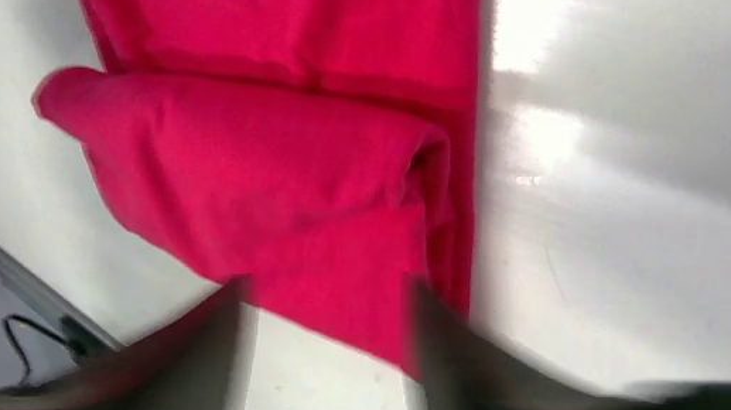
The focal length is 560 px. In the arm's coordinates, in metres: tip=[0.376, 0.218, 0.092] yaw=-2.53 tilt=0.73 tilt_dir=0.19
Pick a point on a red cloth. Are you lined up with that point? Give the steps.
Red cloth: at (276, 129)
Spot straight below the gripper: (458, 186)
Offset right in the picture ~ -0.068 m
Offset up in the picture ~ 0.010 m
Picture right, in the arm's axes = (cos(yaw), sin(yaw)) = (cos(-2.53), sin(-2.53)) = (-0.819, -0.574)
Picture up, in the arm's axes = (-sin(yaw), cos(yaw)) = (0.574, -0.819)
Move = offset right * picture right + offset up * picture up = -0.068 * (-0.819, -0.574) + 0.010 * (0.574, -0.819) = (0.061, 0.031) m
New position = tip + move = (0.376, 0.218) + (0.061, 0.031) = (0.437, 0.249) m
Distance to move = sqrt(0.061**2 + 0.031**2) = 0.068 m
Lined up (within 0.02 m)? 0.068 >= 0.02, so no
